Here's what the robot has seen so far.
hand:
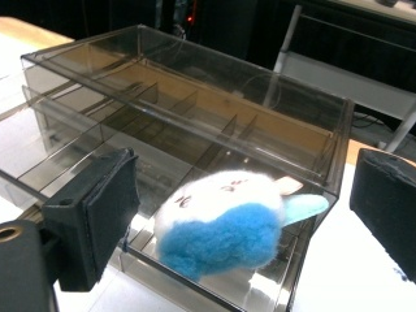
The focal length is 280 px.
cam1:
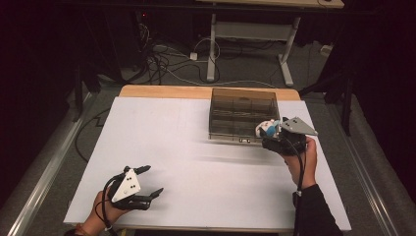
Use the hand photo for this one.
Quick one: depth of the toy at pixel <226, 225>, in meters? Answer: about 0.116 metres
